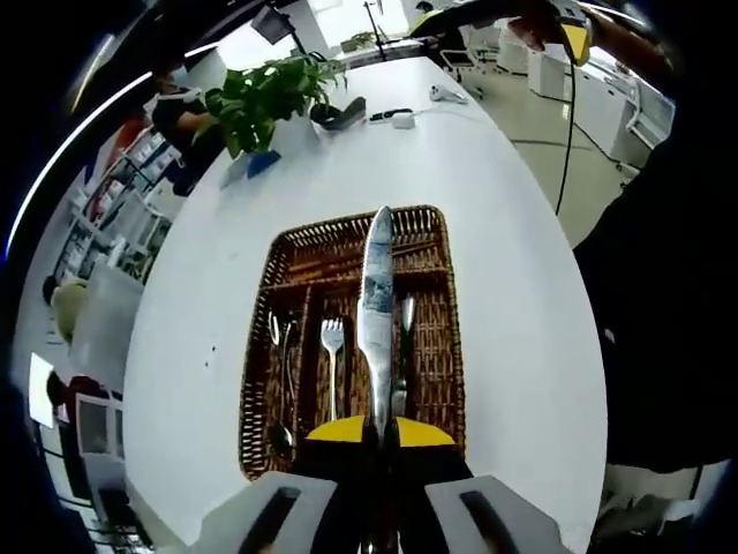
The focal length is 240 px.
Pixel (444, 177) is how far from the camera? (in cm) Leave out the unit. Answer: 38
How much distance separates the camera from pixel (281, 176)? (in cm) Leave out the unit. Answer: 53
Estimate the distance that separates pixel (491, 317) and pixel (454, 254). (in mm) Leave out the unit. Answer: 100
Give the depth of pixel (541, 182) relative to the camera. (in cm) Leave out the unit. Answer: 121
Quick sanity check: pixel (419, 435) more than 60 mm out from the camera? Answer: Yes
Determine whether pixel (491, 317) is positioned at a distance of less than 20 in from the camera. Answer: Yes
